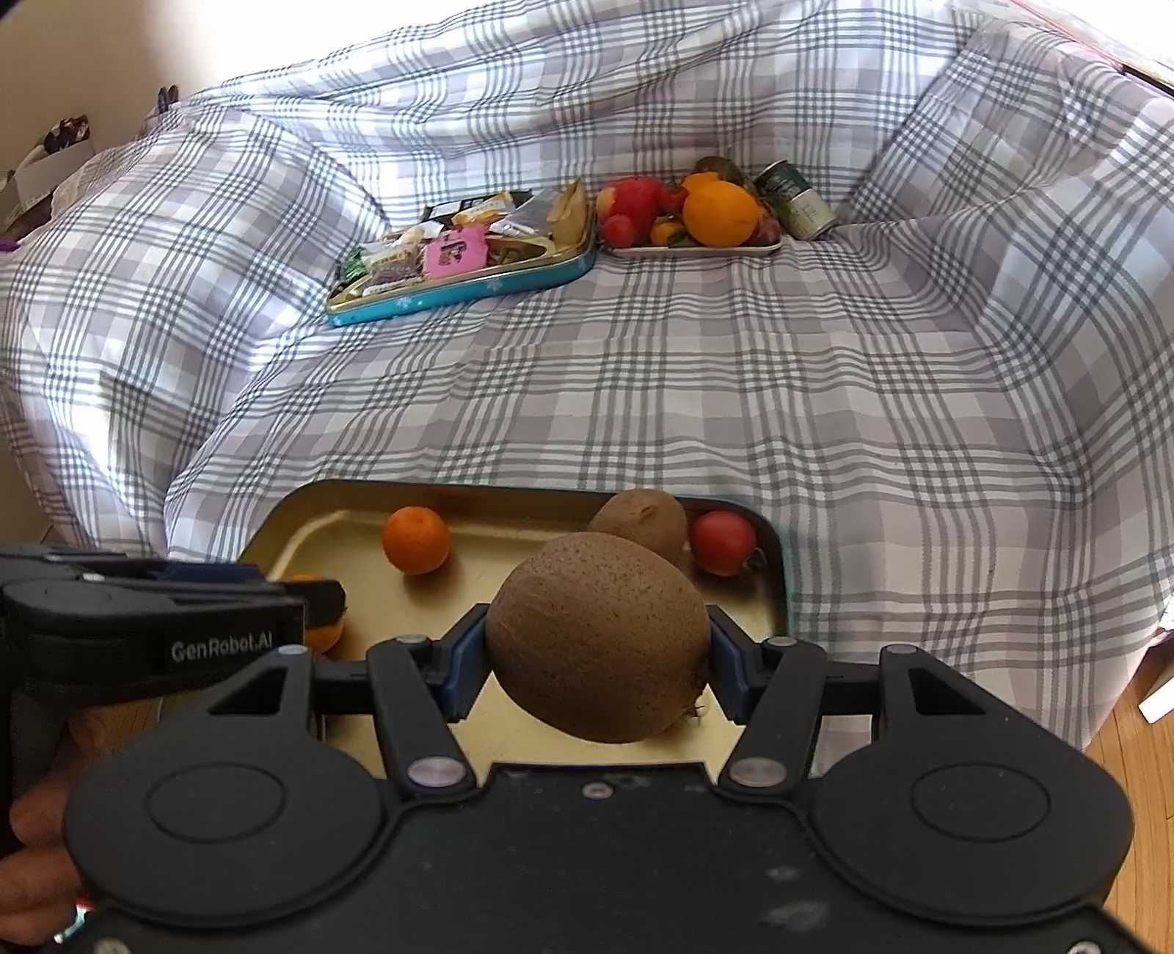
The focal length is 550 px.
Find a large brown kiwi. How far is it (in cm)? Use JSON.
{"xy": [599, 639], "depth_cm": 10.6}
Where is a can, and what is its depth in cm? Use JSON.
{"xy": [797, 199], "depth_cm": 52.2}
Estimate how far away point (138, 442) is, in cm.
39.0
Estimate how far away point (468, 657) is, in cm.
10.4
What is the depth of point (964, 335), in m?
0.346
